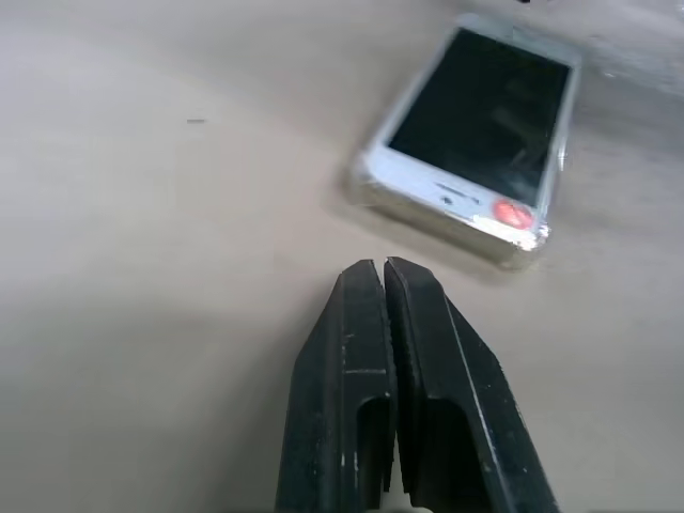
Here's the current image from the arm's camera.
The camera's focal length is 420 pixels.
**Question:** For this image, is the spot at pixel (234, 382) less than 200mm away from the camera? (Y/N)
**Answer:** Y

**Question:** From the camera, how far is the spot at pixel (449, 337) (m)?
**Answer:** 0.066m or so.

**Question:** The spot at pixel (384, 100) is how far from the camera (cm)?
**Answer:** The spot at pixel (384, 100) sits about 14.9cm away.

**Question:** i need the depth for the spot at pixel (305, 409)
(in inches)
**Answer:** 2.3in from the camera.

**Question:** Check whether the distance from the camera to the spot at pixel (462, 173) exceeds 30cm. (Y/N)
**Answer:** N

